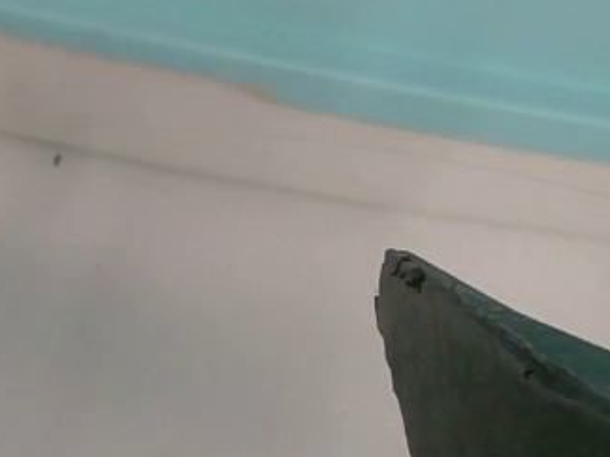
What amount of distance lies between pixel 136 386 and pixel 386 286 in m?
0.139

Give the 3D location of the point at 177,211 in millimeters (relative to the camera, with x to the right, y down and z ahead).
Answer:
(-49, -6, 302)

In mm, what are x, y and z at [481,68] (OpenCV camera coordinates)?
(48, -45, 237)

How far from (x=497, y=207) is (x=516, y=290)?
0.032 m

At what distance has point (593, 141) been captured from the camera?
25.3cm

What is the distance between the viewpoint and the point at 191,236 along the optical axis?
0.980ft

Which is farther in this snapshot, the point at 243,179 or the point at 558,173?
the point at 243,179

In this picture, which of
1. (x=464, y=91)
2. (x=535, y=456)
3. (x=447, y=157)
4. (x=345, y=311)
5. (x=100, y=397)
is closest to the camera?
(x=535, y=456)

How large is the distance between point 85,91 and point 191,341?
9.2 centimetres

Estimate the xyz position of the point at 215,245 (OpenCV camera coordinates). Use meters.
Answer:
(-0.034, 0.006, 0.299)

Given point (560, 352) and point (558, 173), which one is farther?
point (558, 173)

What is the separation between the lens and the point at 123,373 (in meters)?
0.264

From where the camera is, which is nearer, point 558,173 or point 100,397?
point 100,397

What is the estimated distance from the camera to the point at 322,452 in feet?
0.887

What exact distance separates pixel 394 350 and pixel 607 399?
0.059 meters

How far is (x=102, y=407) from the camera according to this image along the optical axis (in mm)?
256

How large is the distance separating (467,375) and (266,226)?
19.9 cm

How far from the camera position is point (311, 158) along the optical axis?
11.33 inches

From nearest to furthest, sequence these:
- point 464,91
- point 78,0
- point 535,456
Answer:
point 535,456 < point 78,0 < point 464,91

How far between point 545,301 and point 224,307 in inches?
4.81

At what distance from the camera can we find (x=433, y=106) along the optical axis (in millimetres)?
237

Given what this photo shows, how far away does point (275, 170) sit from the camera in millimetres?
299

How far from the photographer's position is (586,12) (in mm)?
229
